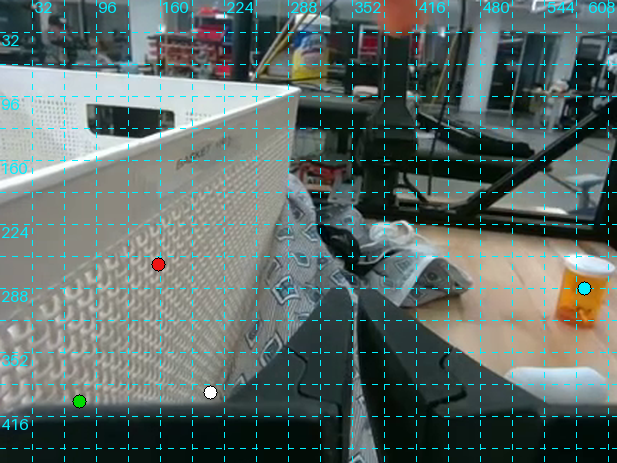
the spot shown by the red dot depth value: 5.3 inches
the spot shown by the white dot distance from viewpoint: 8.8 inches
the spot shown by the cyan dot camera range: 18.5 inches
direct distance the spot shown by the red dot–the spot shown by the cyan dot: 18.6 inches
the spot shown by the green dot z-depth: 4.1 inches
